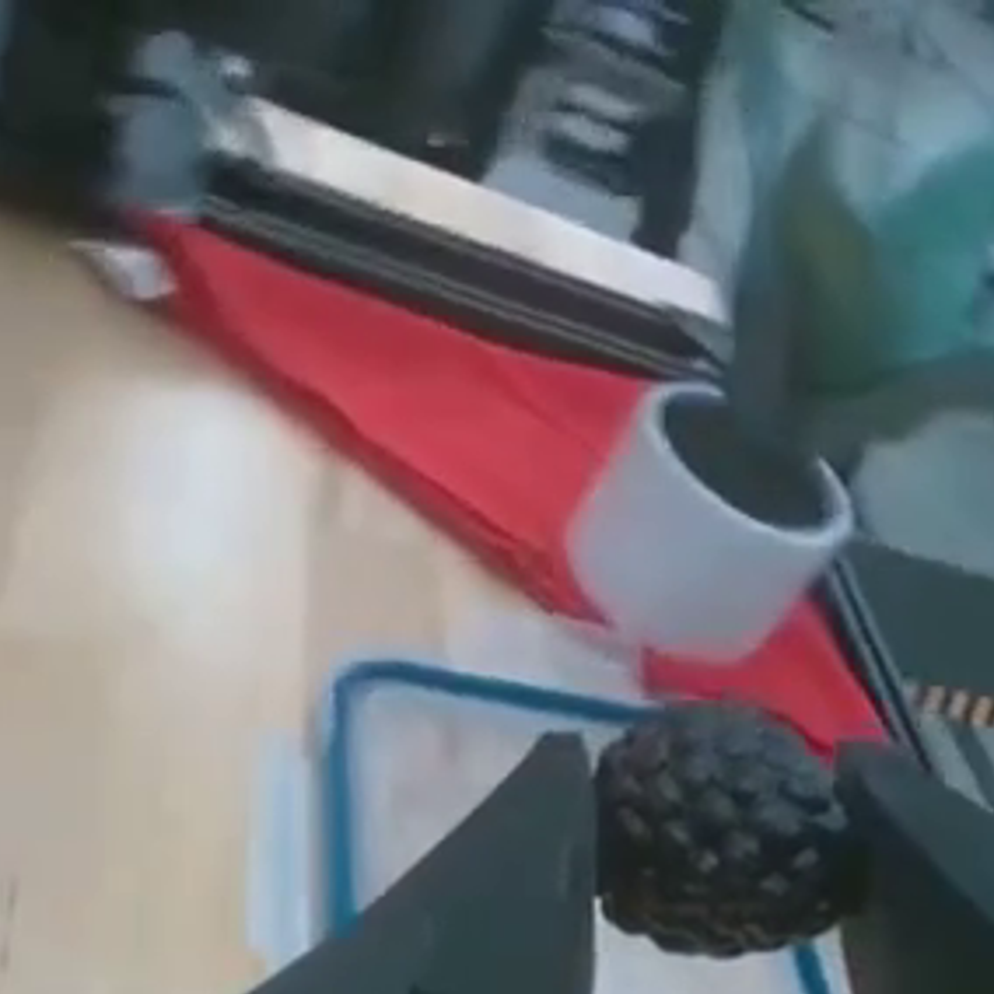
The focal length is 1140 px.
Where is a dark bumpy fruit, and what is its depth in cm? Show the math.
Position in the image: (729, 852)
Opposite edges: (728, 705), (728, 953)
Apparent span = 953 - 705 = 248 px
Actual span ≈ 2.3 cm
Depth = focal length * actual span / apparent span = 1140 * 2.3 / 248 = 10.6 cm
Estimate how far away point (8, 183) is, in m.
0.468
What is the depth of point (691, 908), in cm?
10.0
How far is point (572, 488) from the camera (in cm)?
52.1
